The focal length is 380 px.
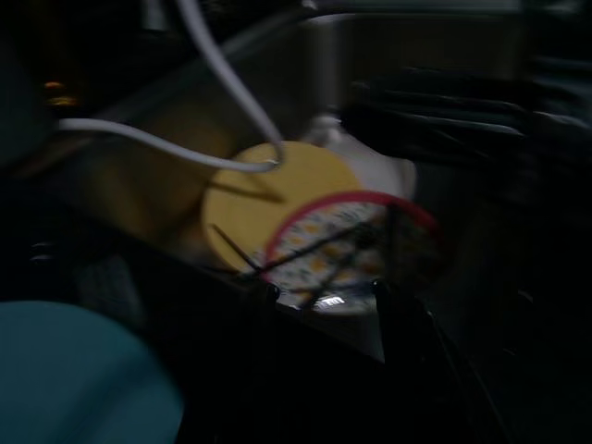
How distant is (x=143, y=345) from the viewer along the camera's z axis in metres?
0.15

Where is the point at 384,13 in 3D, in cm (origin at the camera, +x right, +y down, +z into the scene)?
(12.3, -30.3, 53.7)

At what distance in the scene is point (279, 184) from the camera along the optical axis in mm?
508

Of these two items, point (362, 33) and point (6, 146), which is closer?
point (6, 146)

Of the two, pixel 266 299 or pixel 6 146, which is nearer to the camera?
pixel 266 299

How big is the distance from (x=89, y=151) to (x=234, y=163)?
0.14 metres

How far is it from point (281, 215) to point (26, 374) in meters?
0.35

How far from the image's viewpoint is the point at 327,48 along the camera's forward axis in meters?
0.56

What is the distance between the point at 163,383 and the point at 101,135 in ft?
1.00

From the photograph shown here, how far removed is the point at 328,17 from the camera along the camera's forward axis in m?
0.55

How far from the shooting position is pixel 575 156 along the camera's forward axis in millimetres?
120

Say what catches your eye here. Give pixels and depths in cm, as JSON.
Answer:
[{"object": "red-rimmed patterned plate", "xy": [353, 246], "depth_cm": 42.5}]

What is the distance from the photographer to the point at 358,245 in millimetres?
426

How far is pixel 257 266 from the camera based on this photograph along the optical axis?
424 millimetres

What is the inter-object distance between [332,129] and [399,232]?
0.26 metres

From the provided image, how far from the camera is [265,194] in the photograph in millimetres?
503

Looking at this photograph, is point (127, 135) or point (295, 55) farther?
point (295, 55)

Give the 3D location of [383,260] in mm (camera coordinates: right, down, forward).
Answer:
(91, 41, 406)
